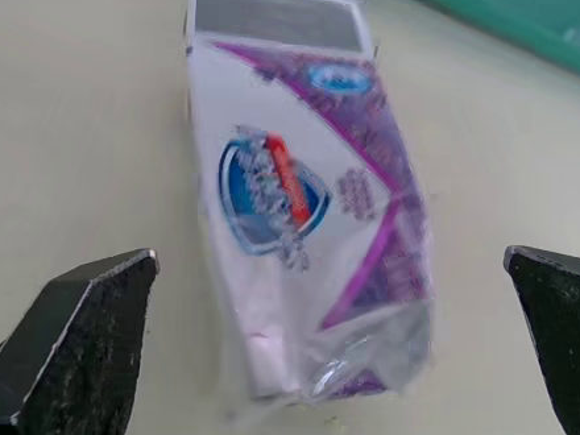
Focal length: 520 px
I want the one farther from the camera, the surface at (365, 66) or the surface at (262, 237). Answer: surface at (365, 66)
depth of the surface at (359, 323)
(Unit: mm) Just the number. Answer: 117
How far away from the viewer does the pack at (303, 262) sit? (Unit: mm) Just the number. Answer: 122
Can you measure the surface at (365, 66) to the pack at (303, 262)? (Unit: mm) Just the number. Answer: 85
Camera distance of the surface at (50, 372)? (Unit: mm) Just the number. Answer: 60
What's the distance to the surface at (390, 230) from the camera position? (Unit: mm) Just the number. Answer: 133
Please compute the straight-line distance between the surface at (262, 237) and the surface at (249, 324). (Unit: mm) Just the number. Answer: 23
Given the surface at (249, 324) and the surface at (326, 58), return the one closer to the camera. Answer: surface at (249, 324)
